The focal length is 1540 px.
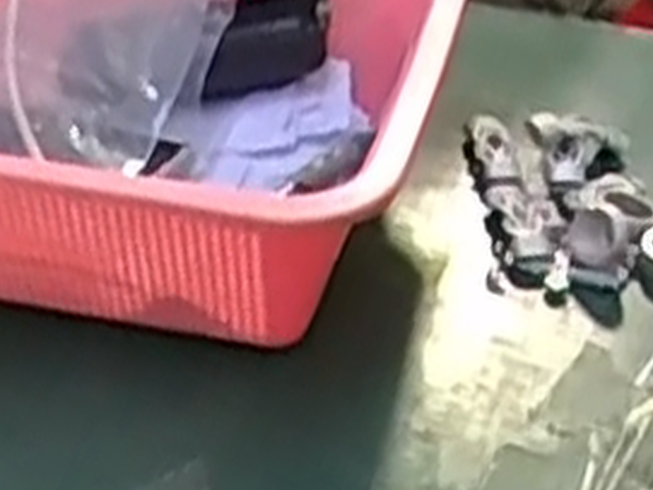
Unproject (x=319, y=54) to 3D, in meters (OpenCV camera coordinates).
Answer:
(-0.003, -0.074, 0.603)

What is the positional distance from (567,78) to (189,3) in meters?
0.216

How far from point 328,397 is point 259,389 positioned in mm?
24

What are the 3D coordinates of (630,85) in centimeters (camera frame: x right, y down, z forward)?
(13.5, -7.1, 70.9)

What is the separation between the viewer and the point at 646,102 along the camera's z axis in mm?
681

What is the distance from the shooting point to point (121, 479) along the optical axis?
482 mm

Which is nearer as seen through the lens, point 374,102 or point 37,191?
point 37,191

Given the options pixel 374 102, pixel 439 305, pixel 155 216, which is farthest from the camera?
pixel 374 102

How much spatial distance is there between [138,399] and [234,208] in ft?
0.284

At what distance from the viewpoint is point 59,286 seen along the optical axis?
20.60 inches

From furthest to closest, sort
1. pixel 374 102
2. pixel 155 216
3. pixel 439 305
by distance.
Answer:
pixel 374 102
pixel 439 305
pixel 155 216

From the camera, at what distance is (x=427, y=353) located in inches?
21.28

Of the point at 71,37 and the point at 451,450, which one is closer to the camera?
the point at 451,450

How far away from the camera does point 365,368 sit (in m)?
0.533

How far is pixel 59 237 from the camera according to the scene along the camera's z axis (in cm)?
49.4

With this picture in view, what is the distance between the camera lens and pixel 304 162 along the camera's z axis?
59.3 cm

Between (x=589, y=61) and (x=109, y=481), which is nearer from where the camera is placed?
(x=109, y=481)

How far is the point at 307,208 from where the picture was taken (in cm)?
46.9

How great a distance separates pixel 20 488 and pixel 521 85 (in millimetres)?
365

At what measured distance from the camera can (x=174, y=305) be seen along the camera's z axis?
51.7cm

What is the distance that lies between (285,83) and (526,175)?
0.101m

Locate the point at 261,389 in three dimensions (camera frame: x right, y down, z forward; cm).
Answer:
(-2.2, 4.9, 51.9)

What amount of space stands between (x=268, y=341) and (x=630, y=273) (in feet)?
0.461
